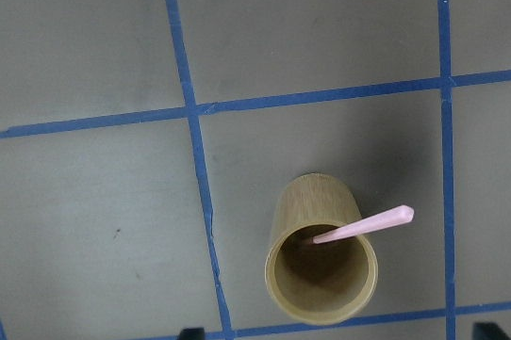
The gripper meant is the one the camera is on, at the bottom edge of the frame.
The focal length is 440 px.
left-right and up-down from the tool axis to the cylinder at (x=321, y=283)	3 mm right; 53 mm down
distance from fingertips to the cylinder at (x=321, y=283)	215 mm
